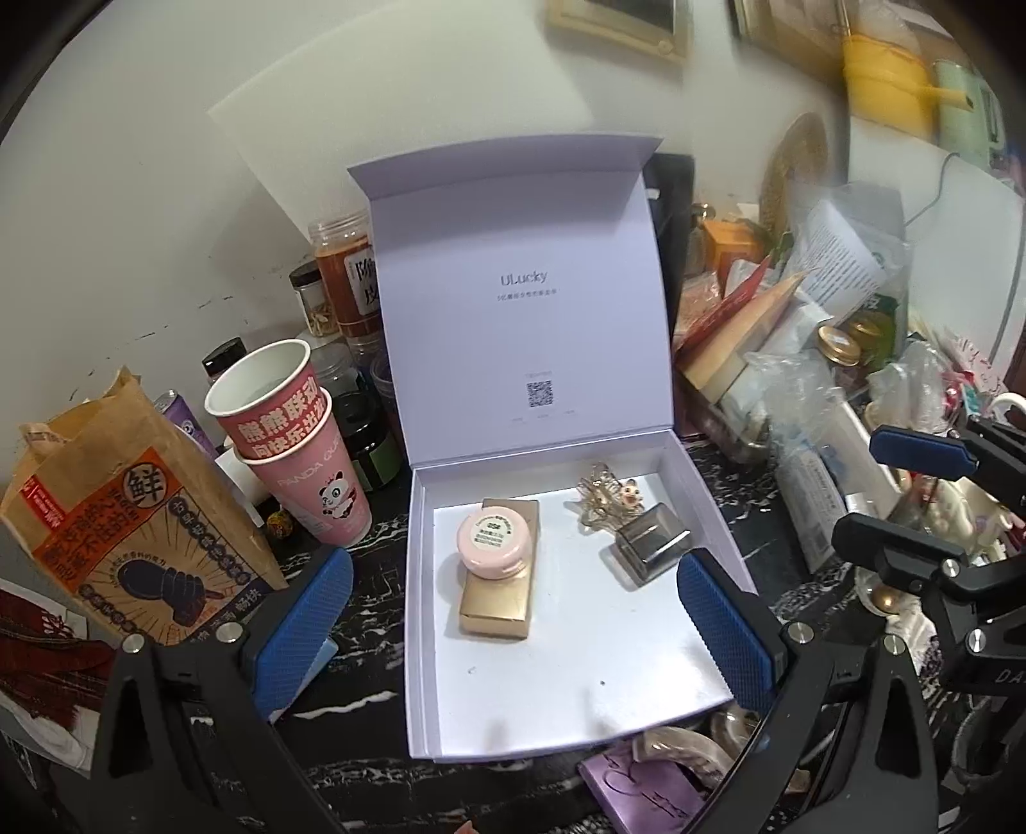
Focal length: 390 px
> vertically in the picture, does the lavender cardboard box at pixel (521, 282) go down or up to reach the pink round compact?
down
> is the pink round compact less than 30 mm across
Nope.
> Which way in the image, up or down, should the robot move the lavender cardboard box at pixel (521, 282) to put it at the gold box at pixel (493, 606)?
down
